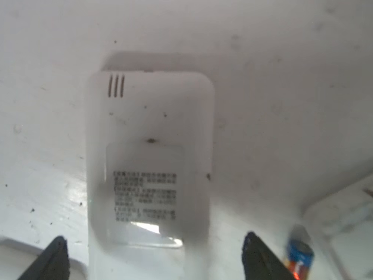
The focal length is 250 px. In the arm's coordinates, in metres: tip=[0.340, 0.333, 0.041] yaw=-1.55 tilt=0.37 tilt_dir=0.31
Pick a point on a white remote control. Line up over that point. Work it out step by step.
White remote control: at (150, 137)
Where the gripper would land: (158, 229)
Gap right in the image ≈ -0.003 m
Gap up in the image ≈ 0.037 m
Image right, in the arm's axes = (cos(yaw), sin(yaw)) = (cos(-1.55), sin(-1.55)) = (0.021, -1.000)
Image up, in the arm's axes = (-sin(yaw), cos(yaw)) = (1.000, 0.021)
Move = gap right × image right + gap up × image up = -0.003 × (0.021, -1.000) + 0.037 × (1.000, 0.021) = (0.037, 0.004) m
New position = tip + move = (0.340, 0.333) + (0.037, 0.004) = (0.377, 0.337) m
Length of the move = √(0.037² + 0.004²) = 0.037 m
Lined up before moving (within 0.02 m)? 0.037 ≥ 0.02, so no
